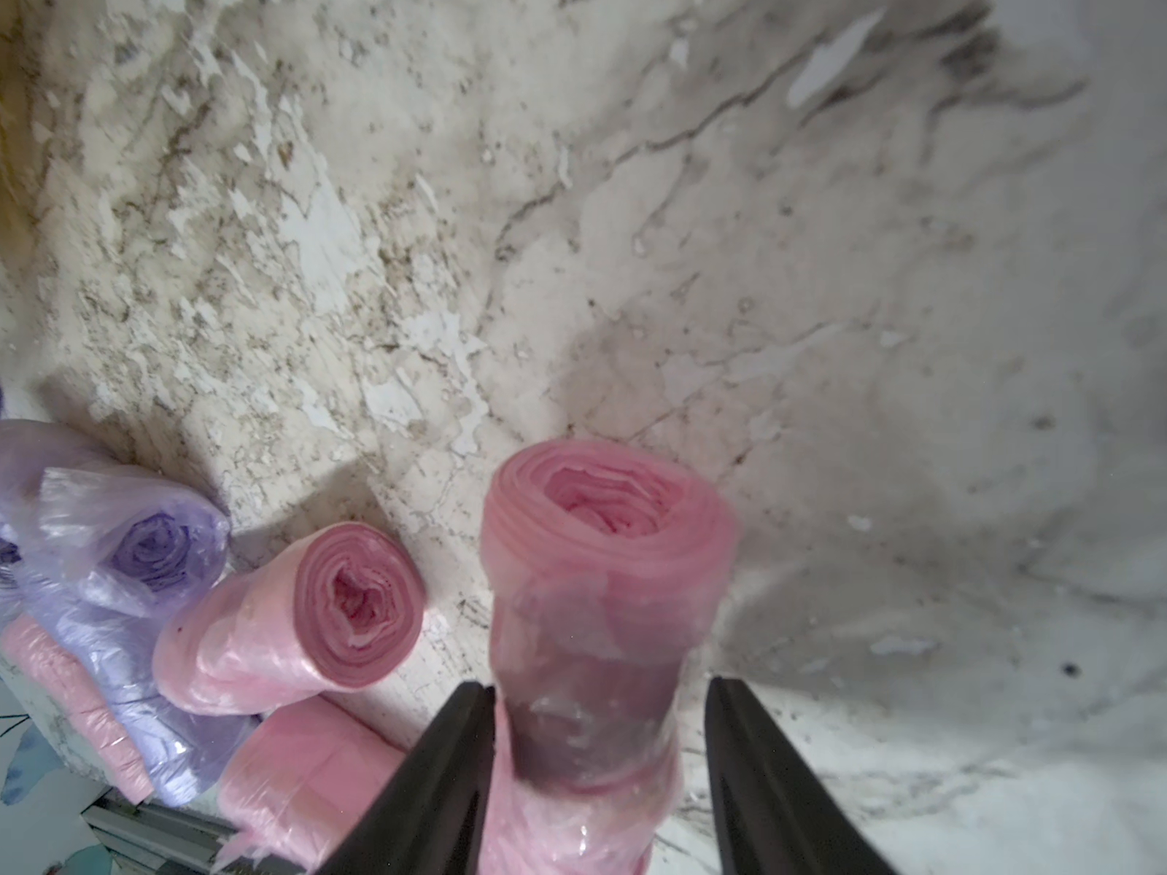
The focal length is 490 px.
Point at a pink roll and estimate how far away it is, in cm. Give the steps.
Position in the image: (303, 627)
Endpoints: (258, 570), (319, 691)
Size in pixels = sqrt((319 - 258)**2 + (691 - 570)**2) = 136 px
Physical size ~ 3.2 cm
Depth = focal length * physical size / size in pixels = 490 * 3.2 / 136 = 11.5 cm
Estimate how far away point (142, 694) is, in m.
0.19
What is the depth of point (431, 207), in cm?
9.4
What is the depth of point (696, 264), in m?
0.08
